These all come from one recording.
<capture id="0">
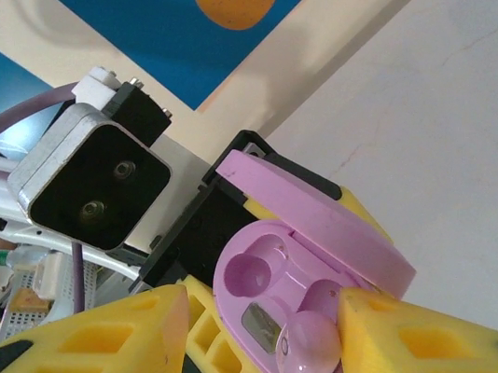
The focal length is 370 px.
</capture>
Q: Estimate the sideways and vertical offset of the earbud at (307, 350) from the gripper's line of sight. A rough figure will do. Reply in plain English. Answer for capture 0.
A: The move is 1 centimetre right and 0 centimetres down.
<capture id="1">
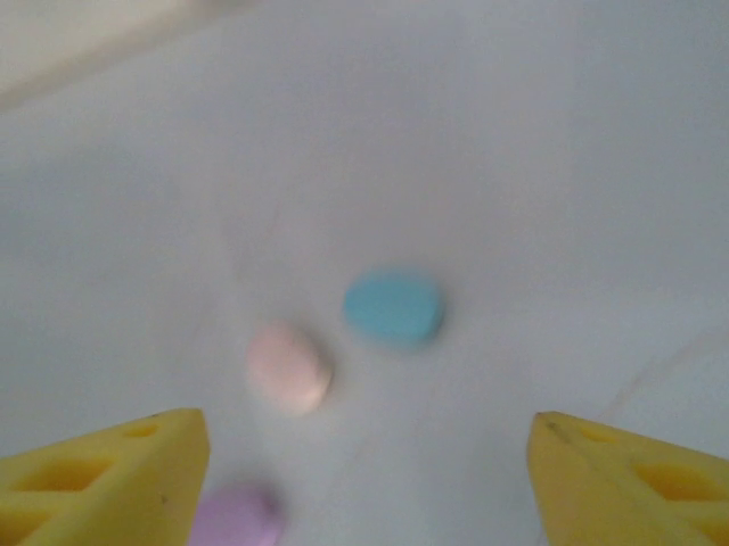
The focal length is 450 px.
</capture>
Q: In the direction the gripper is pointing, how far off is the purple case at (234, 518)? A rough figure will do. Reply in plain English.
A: Approximately 11 centimetres.
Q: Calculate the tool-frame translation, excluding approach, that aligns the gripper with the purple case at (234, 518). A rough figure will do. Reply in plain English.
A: It needs 8 centimetres left and 20 centimetres down.
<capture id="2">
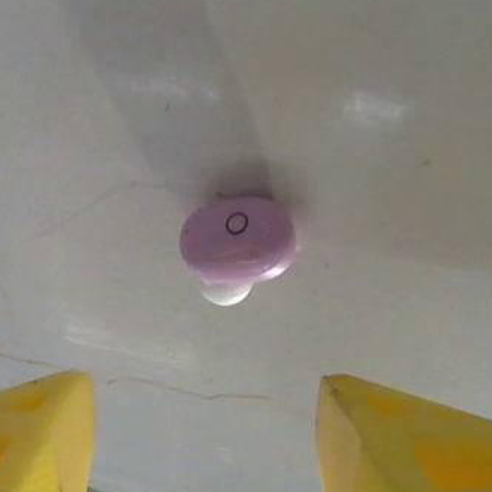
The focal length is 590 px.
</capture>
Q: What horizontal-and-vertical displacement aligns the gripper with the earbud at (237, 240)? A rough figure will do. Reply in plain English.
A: Move 1 centimetre right and 2 centimetres up to align with the earbud at (237, 240).
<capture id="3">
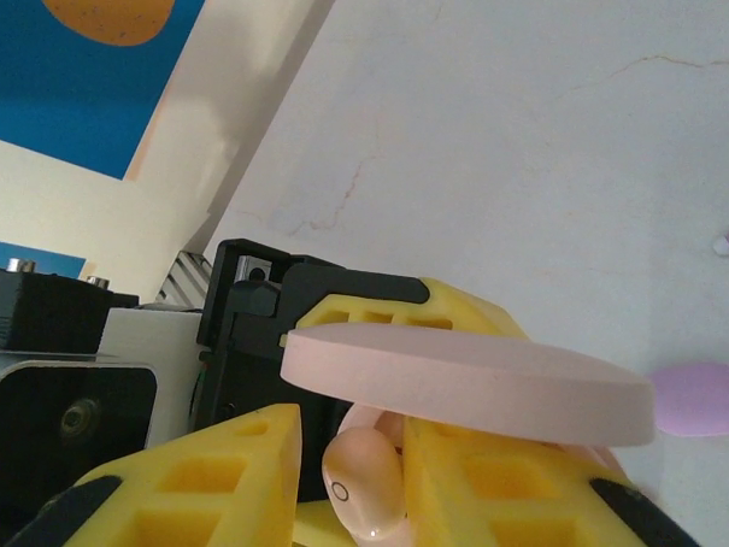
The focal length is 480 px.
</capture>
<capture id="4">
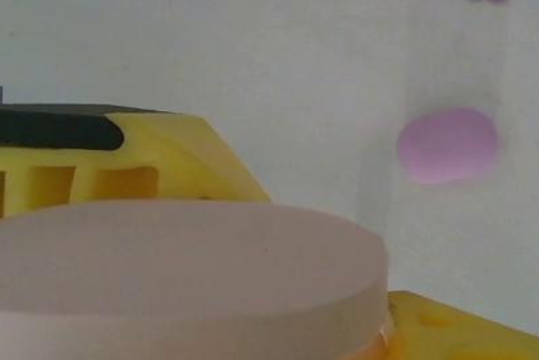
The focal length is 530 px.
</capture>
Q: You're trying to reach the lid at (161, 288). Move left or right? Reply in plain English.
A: Left, as far as I can tell.
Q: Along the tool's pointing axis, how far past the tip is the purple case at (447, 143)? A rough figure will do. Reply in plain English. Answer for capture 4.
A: 20 centimetres forward.
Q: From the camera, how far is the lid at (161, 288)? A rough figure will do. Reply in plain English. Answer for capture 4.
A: I'd estimate 6 centimetres.
